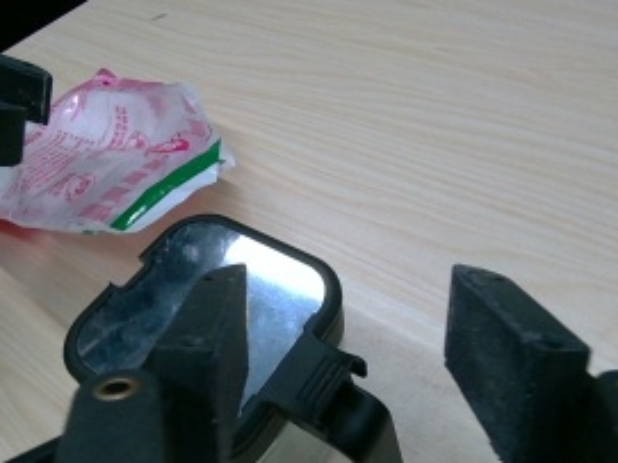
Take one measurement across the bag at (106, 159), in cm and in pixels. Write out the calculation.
Physical size ~ 12.6 cm
Edge pixels: (12, 222), (197, 99)
Size in pixels = sqrt((197 - 12)**2 + (222 - 99)**2) = 222 px
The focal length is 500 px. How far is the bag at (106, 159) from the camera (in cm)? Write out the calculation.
Distance from the camera = focal length * physical size / size in pixels = 500 * 12.6 / 222 = 28.4 cm
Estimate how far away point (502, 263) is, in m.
0.256
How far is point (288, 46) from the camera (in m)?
0.413
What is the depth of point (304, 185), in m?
0.310
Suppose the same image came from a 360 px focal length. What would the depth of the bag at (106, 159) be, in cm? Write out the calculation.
Distance from the camera = focal length * physical size / size in pixels = 360 * 12.6 / 222 = 20.4 cm
